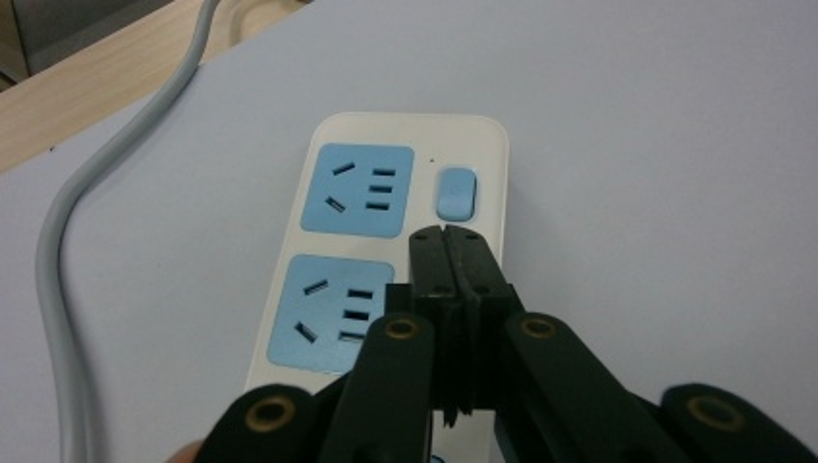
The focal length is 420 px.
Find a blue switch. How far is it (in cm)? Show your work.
Pixel: (458, 178)
Endpoints: (438, 194), (473, 194)
Apparent size = 473 - 438 = 35 px
True size ≈ 1.1 cm
Depth = focal length · true size / apparent size = 420 · 1.1 / 35 = 13.2 cm
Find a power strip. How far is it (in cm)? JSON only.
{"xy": [408, 170], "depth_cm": 13.9}
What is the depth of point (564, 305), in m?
0.145
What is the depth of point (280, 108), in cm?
19.8
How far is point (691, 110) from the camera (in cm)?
16.8
